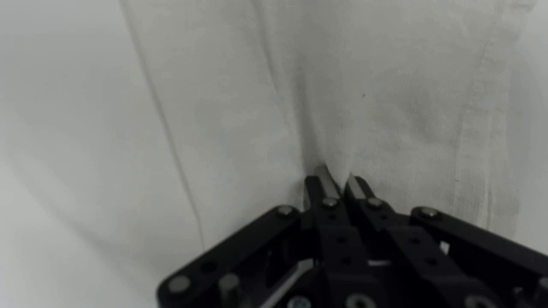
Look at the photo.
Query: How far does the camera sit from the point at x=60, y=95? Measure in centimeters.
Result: approx. 16.2 cm
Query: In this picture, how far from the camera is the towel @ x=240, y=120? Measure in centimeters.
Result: approx. 16.6 cm
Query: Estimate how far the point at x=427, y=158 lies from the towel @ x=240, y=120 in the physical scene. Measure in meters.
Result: approx. 0.102 m
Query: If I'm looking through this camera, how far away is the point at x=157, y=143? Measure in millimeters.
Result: approx. 170 mm
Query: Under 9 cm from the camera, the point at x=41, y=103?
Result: no
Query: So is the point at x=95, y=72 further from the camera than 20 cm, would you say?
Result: no
